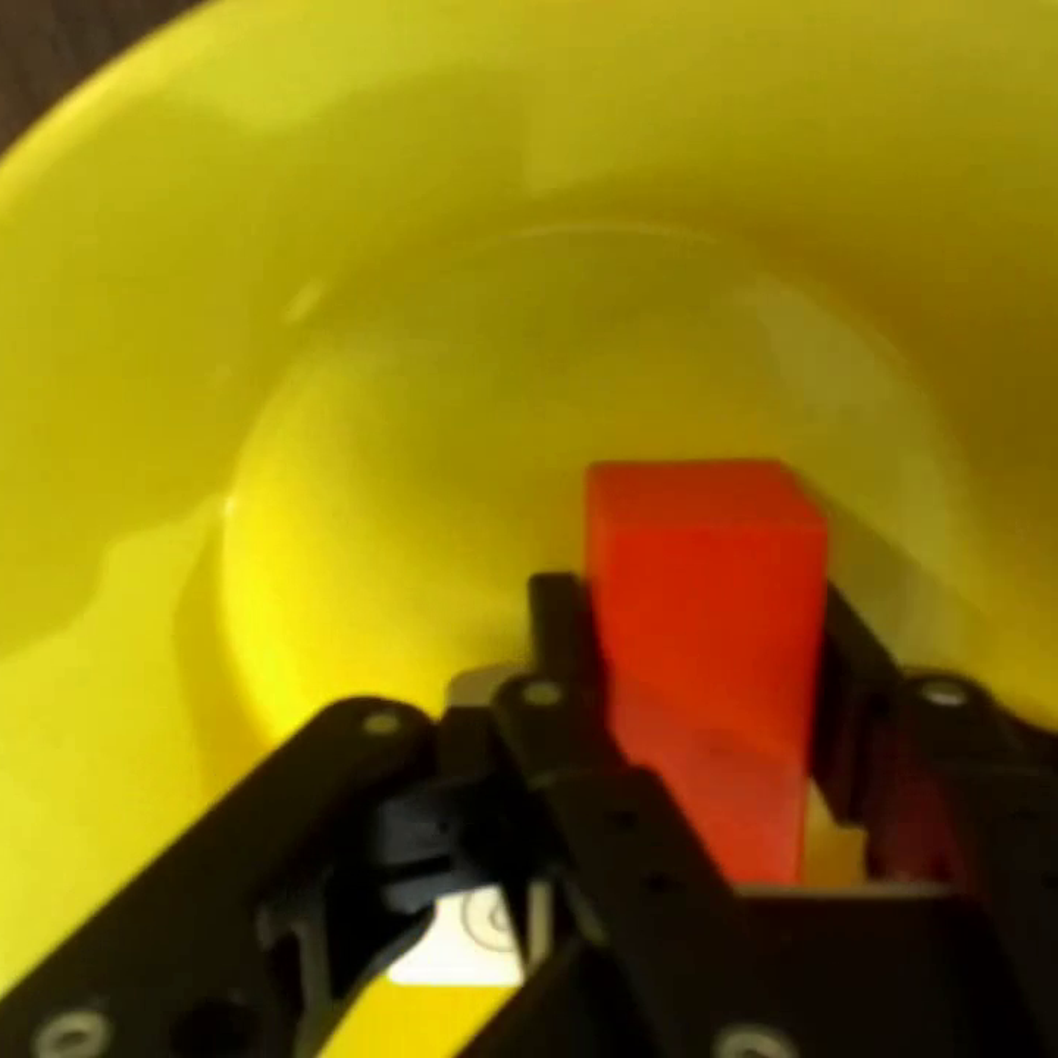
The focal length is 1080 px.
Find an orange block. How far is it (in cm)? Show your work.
Position in the image: (706, 531)
Opposite edges: (607, 673), (814, 673)
Apparent size = 814 − 607 = 207 px
True size ≈ 2.7 cm
Depth = focal length × true size ÷ apparent size = 1080 × 2.7 ÷ 207 = 14.1 cm
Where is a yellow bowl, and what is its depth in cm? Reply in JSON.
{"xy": [412, 252], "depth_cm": 15.1}
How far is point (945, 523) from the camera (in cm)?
16.4
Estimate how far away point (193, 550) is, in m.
0.172
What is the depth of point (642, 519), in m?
0.139
